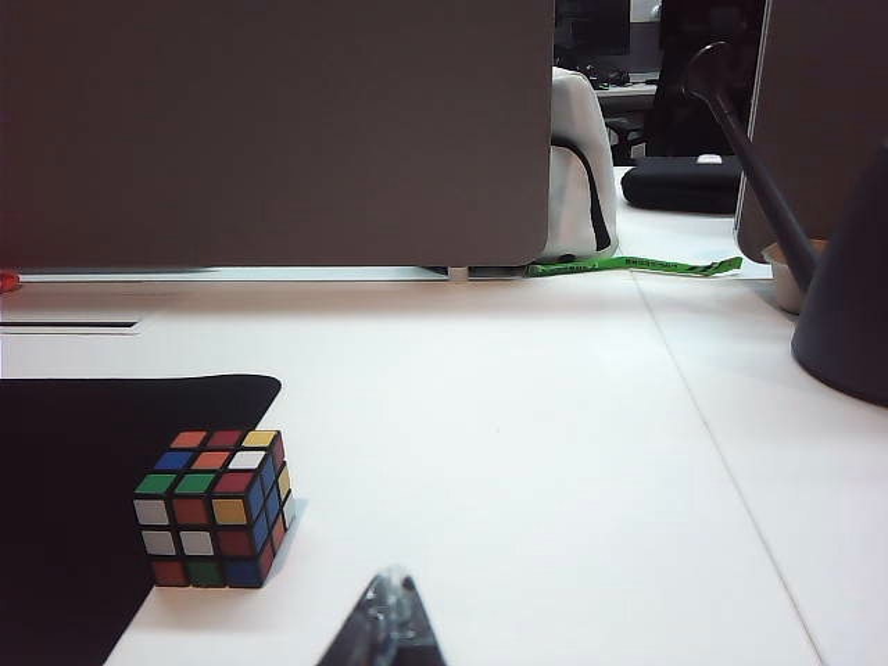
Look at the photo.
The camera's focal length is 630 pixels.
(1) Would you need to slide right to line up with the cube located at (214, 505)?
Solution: No
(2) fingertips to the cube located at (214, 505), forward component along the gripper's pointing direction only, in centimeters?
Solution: Around 15.0 cm to go.
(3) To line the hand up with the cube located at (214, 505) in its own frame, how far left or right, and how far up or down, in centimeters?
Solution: Move the gripper 10.8 cm to the left and 14.7 cm down.
